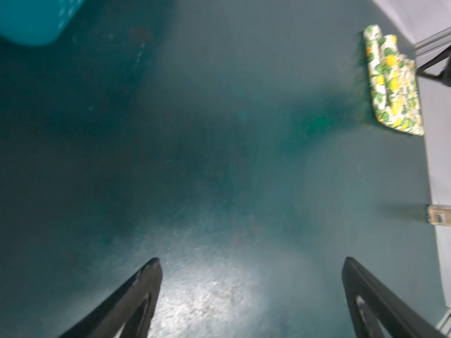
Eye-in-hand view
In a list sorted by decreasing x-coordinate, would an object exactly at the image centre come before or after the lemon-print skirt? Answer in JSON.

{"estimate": "after"}

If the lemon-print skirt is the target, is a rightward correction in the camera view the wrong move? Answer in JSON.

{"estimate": "no"}

